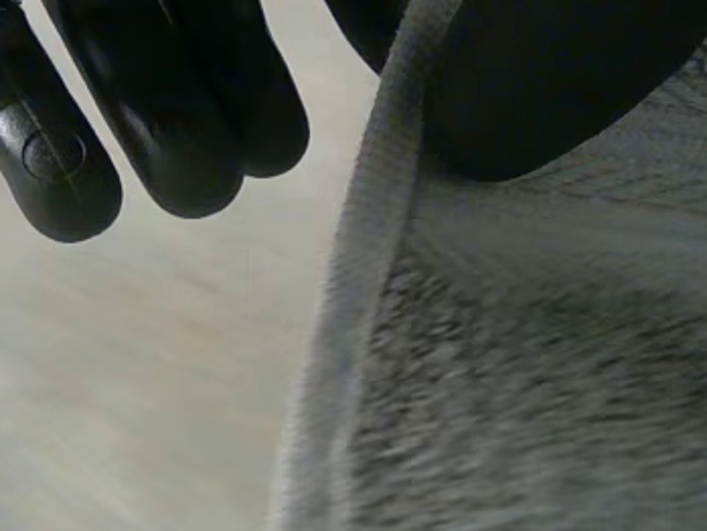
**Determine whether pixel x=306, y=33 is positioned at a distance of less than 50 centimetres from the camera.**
No

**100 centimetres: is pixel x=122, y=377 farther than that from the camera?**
No

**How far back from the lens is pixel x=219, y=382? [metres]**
About 0.597 metres from the camera.

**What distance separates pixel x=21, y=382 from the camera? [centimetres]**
About 65.9 centimetres.

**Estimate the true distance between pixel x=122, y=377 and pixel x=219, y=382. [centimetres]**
That's roughly 8.8 centimetres.

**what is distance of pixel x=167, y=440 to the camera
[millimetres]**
Approximately 604 millimetres.

